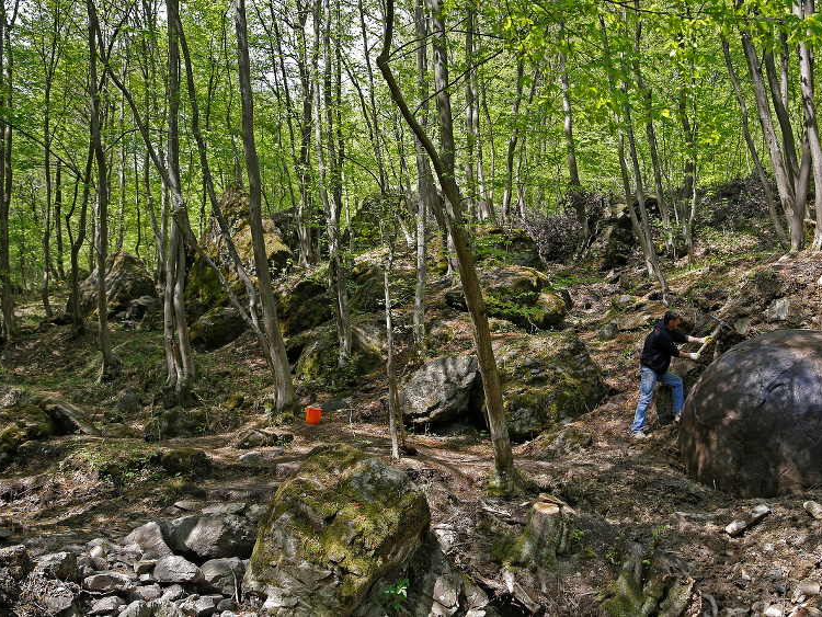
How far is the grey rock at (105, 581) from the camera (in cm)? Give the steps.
Edge pixels: (82, 582), (135, 582)
Real size ≈ 38.4 cm
Apparent size = 135 − 82 = 53 px
Focal length ≈ 500 px
Distance from the camera = focal length × real size / apparent size = 500 × 38.4 / 53 = 362.3 cm
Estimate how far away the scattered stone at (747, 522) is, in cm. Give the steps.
Edge pixels: (726, 533), (767, 506)
Real size ≈ 42.4 cm
Apparent size = √((767 − 726)² + (533 − 506)²) = 49 px
Distance from the camera = focal length × real size / apparent size = 500 × 42.4 / 49 = 432.7 cm
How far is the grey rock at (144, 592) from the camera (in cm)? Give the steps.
Edge pixels: (127, 595), (162, 591)
Real size ≈ 26.2 cm
Apparent size = √((162 − 127)² + (595 − 591)²) = 35 px
Distance from the camera = focal length × real size / apparent size = 500 × 26.2 / 35 = 374.3 cm
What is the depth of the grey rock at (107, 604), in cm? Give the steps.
Edge pixels: (92, 606), (126, 603)
Real size ≈ 23.5 cm
Apparent size = √((126 − 92)² + (606 − 603)²) = 34 px
Distance from the camera = focal length × real size / apparent size = 500 × 23.5 / 34 = 345.6 cm
